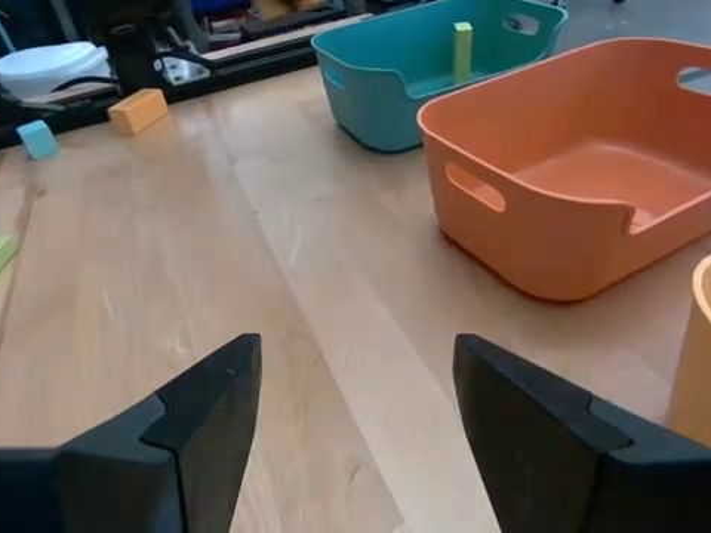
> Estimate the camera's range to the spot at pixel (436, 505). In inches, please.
Approx. 7.9 inches
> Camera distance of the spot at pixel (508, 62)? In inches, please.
Approx. 19.9 inches
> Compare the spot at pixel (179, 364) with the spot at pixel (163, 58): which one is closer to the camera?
The spot at pixel (179, 364)
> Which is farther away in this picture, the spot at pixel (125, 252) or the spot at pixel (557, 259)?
The spot at pixel (125, 252)
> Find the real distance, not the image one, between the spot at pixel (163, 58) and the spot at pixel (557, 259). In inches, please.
Approx. 21.4 inches
